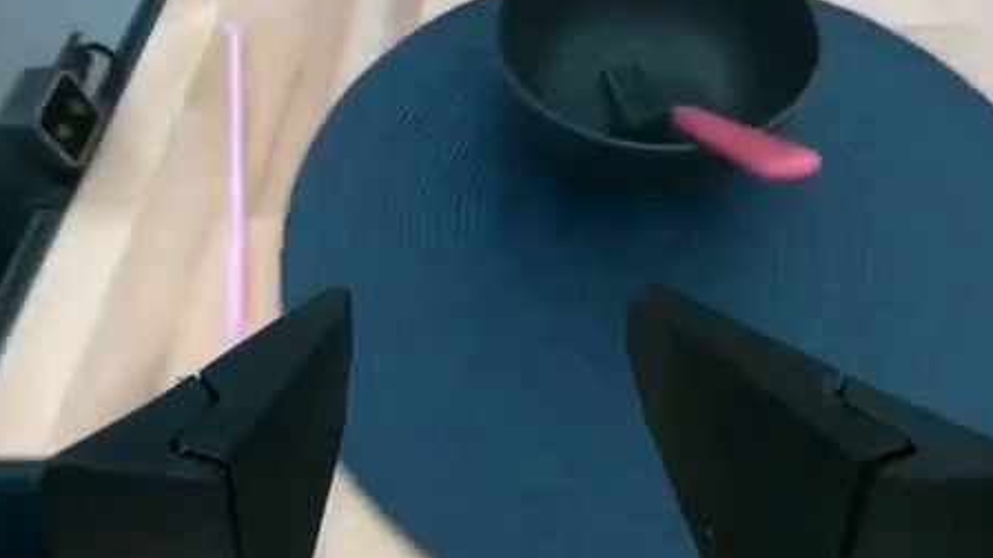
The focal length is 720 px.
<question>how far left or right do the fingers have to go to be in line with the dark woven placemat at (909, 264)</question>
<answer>Estimate: 8.5 in to the right.</answer>
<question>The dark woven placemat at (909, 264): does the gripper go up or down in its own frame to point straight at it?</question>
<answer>Move down.</answer>
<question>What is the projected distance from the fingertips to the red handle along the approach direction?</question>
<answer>Approx. 5.3 in.</answer>
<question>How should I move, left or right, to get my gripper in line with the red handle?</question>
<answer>Hmm, right.</answer>
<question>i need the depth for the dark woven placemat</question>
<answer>It's 13.0 in away.</answer>
